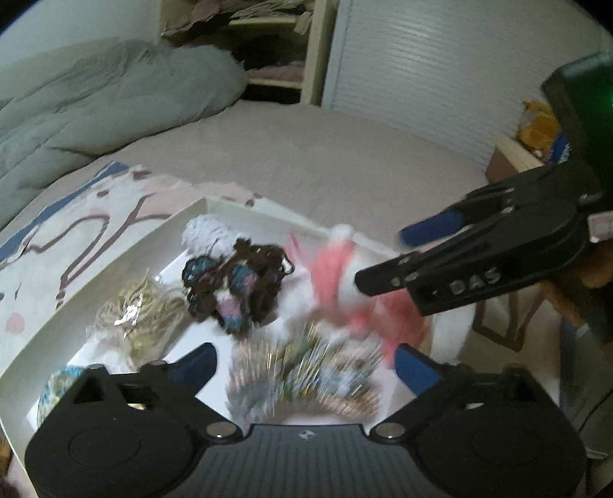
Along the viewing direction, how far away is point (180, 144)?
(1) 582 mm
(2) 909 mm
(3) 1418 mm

(1) 582 mm

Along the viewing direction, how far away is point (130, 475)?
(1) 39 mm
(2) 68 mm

(1) 39 mm

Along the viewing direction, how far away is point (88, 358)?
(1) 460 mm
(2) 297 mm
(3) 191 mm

(3) 191 mm

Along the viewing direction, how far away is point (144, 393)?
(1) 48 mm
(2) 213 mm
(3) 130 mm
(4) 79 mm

(4) 79 mm

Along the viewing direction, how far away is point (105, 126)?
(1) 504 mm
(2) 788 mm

(1) 504 mm

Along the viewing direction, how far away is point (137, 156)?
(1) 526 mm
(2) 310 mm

(1) 526 mm

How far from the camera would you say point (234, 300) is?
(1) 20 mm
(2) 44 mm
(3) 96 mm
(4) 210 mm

(4) 210 mm

